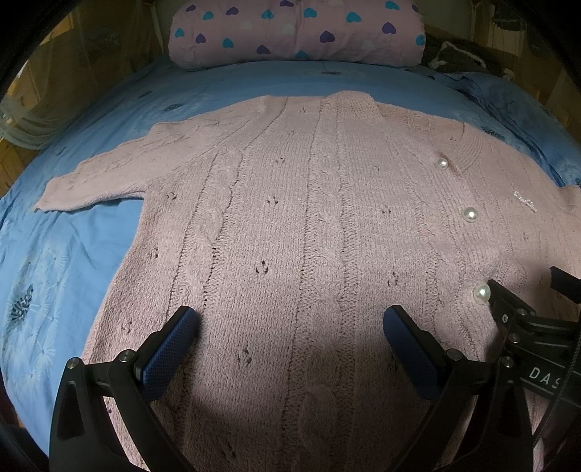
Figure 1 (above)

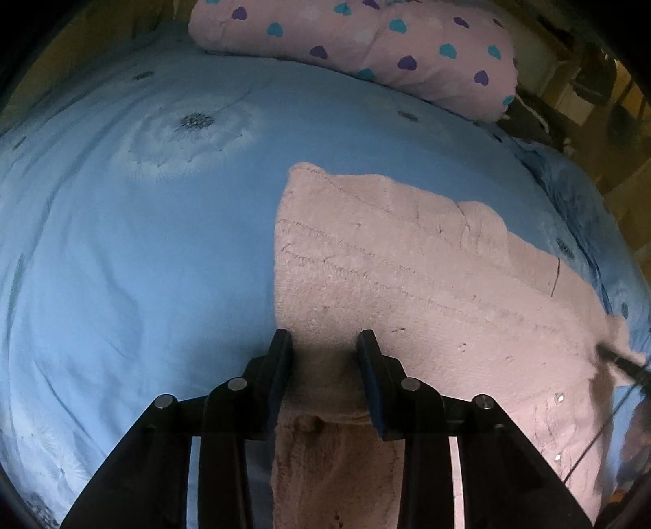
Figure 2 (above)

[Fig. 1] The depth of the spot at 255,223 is 12.8 centimeters.
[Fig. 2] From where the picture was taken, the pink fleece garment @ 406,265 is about 16.1 centimeters away.
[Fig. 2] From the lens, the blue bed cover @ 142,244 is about 13.6 centimeters away.
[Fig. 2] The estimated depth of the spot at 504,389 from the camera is 14.4 centimeters.
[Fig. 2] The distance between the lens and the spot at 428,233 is 18.4 centimeters.
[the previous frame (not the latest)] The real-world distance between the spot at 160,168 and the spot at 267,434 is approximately 20.6 centimeters.
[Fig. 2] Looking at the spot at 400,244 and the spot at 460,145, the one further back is the spot at 460,145.
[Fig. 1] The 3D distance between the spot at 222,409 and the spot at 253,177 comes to 14.1 centimeters.
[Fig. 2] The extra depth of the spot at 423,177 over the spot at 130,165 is 8.8 centimeters.
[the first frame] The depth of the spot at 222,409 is 7.3 centimeters.
